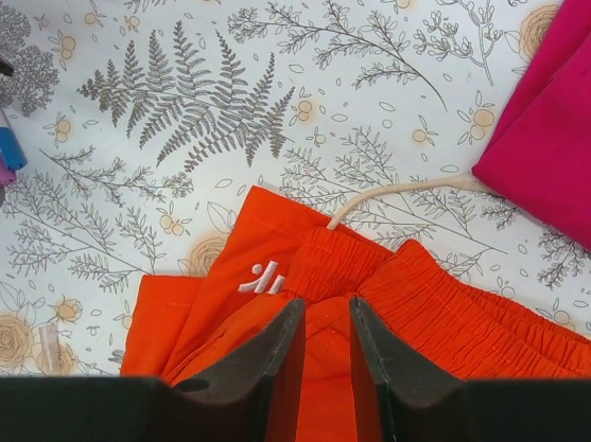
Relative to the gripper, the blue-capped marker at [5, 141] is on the left.
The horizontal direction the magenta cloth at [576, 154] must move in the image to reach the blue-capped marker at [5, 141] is left.
